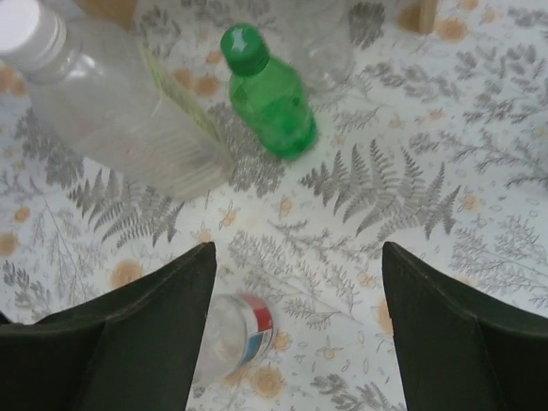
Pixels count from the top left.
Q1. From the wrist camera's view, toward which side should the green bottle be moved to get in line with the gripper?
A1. right

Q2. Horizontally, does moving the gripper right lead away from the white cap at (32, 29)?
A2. yes

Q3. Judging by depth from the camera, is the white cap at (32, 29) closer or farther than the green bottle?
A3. closer

